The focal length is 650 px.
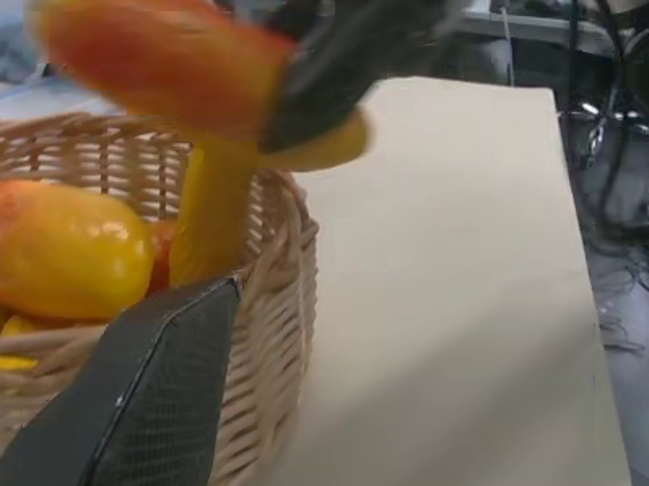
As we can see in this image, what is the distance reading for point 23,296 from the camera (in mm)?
266

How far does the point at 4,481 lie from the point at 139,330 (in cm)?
2.1

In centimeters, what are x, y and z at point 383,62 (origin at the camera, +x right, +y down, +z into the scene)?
(1.9, -5.9, 20.9)

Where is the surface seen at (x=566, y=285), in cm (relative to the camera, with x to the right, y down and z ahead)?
(15.9, 2.8, 41.2)

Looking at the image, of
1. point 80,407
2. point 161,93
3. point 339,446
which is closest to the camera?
point 80,407

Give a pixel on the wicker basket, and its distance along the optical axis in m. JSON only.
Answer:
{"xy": [64, 148], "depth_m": 0.352}

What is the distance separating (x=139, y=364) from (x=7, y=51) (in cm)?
84.0

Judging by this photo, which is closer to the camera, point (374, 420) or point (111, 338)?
point (111, 338)

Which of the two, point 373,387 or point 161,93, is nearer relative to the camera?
point 161,93

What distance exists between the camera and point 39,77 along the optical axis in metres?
0.75

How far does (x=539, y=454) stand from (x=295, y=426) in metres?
0.11

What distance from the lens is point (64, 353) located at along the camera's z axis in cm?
18.6

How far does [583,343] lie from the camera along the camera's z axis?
1.181 feet

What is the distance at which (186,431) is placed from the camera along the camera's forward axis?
0.251 ft

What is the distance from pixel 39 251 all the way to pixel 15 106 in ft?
1.55

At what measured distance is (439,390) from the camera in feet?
1.05

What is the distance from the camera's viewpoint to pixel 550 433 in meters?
0.30

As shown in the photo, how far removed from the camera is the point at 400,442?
0.29m
